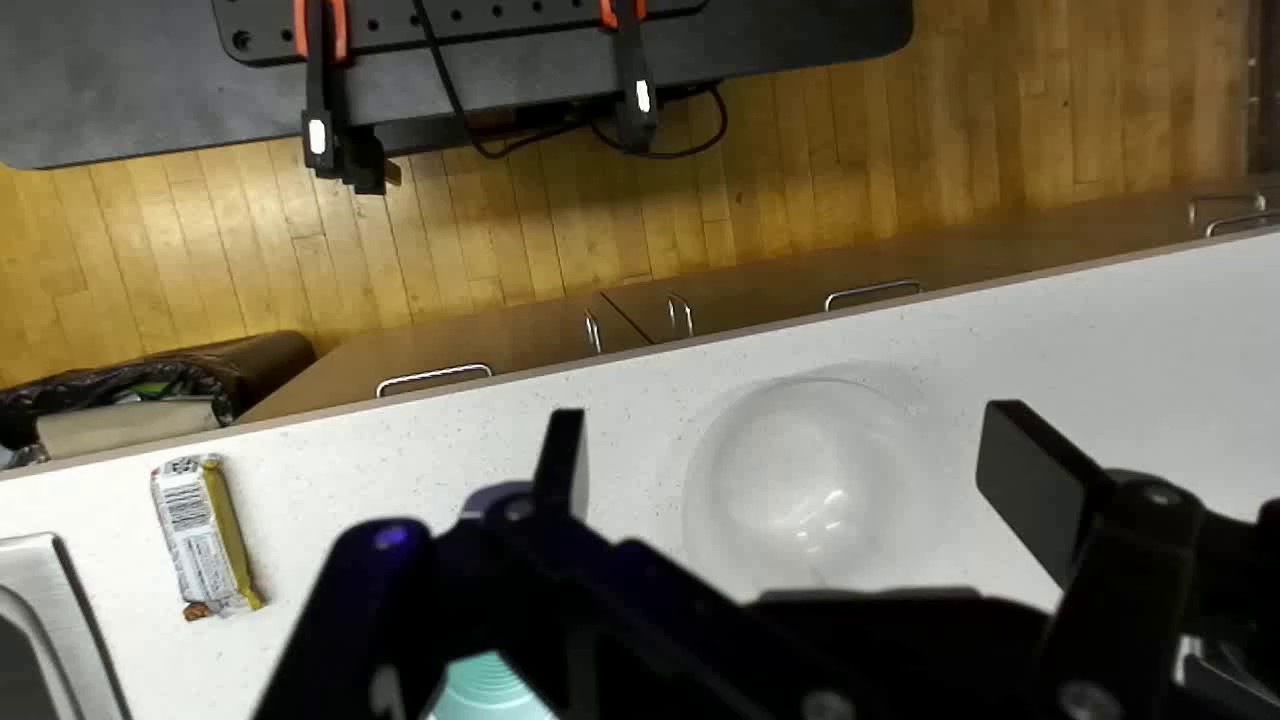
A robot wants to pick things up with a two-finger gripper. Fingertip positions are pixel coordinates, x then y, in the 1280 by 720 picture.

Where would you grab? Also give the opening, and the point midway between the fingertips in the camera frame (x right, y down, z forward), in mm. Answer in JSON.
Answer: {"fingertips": [[159, 546], [258, 520]], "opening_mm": 70, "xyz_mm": [-322, 134, 538]}

